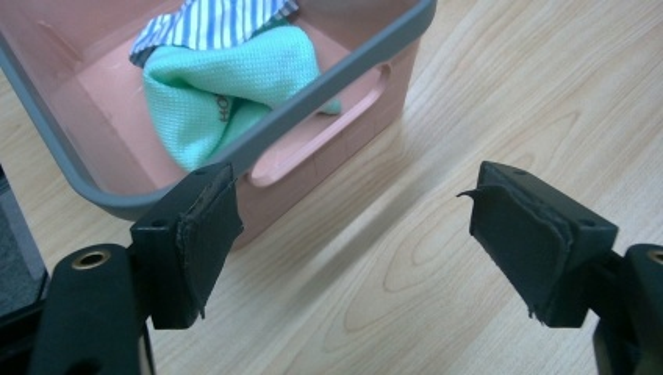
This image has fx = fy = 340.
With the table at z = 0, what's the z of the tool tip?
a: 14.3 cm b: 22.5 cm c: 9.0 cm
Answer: c
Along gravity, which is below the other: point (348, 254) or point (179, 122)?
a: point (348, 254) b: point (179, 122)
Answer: a
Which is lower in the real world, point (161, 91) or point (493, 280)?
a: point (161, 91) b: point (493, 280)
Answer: b
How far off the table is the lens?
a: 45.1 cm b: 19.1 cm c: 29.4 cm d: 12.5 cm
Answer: b
